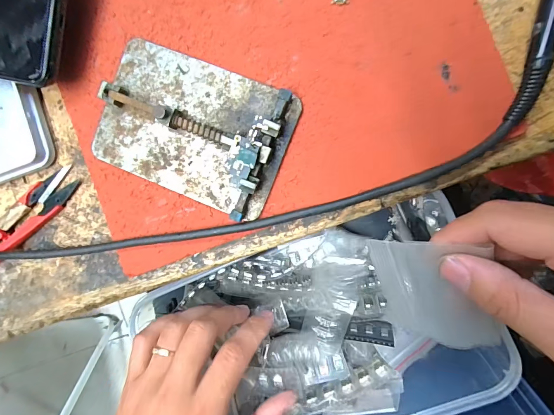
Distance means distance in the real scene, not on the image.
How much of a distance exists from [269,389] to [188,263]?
0.125m

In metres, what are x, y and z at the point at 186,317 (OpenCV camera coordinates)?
(-0.068, 0.083, 0.242)

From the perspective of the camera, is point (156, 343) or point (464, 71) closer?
point (464, 71)

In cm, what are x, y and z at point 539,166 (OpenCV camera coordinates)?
(45.1, -7.0, 55.0)

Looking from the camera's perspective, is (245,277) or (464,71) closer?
(464,71)

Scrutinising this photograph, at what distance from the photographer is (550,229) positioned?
5.04 inches

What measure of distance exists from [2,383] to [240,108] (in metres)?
1.329

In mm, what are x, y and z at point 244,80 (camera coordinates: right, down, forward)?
(-19, -77, 193)

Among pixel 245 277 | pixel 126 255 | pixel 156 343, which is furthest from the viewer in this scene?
pixel 245 277

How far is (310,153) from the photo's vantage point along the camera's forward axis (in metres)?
0.194

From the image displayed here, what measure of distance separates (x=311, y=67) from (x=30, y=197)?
0.203 metres

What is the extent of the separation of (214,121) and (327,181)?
0.078 metres

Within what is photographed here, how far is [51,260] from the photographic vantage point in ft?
0.729

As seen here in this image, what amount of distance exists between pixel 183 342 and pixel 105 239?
8.9 centimetres

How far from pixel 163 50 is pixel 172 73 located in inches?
0.61

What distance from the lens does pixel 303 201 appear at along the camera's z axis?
19.6 cm

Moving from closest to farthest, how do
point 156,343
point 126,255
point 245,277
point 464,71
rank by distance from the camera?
point 464,71 → point 126,255 → point 156,343 → point 245,277

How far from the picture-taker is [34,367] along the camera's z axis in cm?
103.2

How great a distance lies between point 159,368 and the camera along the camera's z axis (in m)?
0.220

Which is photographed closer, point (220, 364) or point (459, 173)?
point (459, 173)

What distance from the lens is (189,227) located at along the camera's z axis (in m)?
0.203

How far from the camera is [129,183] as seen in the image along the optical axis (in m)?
0.208

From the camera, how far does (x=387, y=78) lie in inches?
7.30
